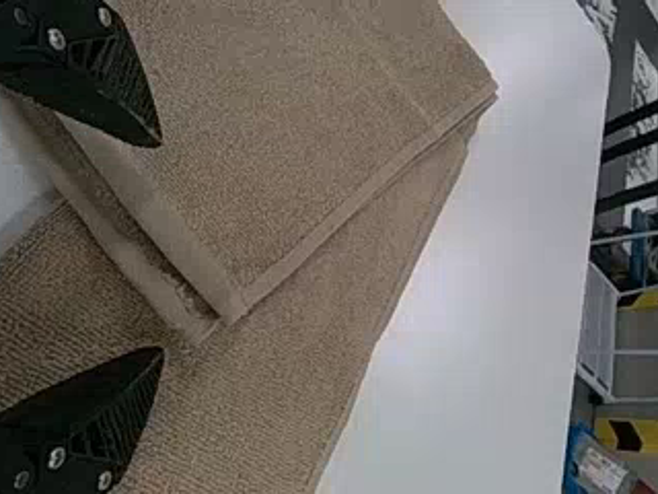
Which of these two is further from the camera: the point at column 457, row 97, the point at column 585, row 206?
=> point at column 585, row 206
Which of these two is further from the camera: the point at column 387, row 390, the point at column 15, row 196?
=> point at column 387, row 390
Which of these two is further from the camera: the point at column 650, row 383, the point at column 414, row 280?
=> point at column 650, row 383
how far away is the point at column 457, row 97 from the point at column 414, row 280
Give it in cm. Digits only.
=> 15.1
Looking at this photo, what's the depth of the point at column 517, row 262 in cm? Digits only.
=> 37.6
